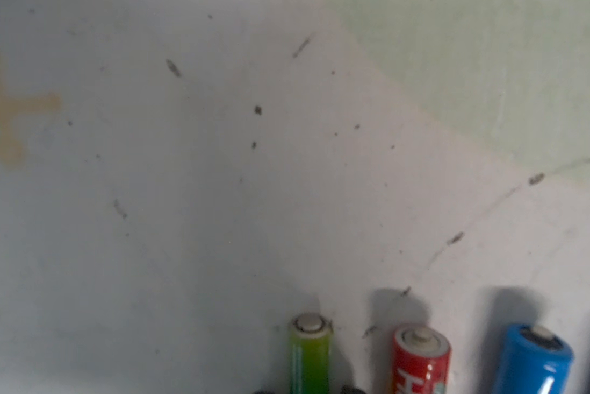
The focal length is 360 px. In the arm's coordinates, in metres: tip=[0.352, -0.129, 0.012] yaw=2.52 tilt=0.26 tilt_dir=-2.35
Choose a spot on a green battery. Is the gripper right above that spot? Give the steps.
Green battery: pixel (309, 372)
Going straight down, the gripper lands at: (309, 392)
Offset right in the image ≈ 0.000 m
Offset up in the image ≈ 0.012 m
Image right, in the arm's axes = (cos(yaw), sin(yaw)) = (cos(2.52), sin(2.52)) = (-0.813, 0.582)
Image up, in the arm's axes = (-sin(yaw), cos(yaw)) = (-0.582, -0.813)
Move = offset right * image right + offset up * image up = 0.000 * (-0.813, 0.582) + 0.012 * (-0.582, -0.813) = (-0.007, -0.010) m
Target = tip + move = (0.352, -0.129) + (-0.007, -0.010) = (0.345, -0.139) m
Distance to move = sqrt((-0.007)^2 + (-0.010)^2) = 0.012 m
Lined up (within 0.02 m)? 0.012 < 0.02, so yes
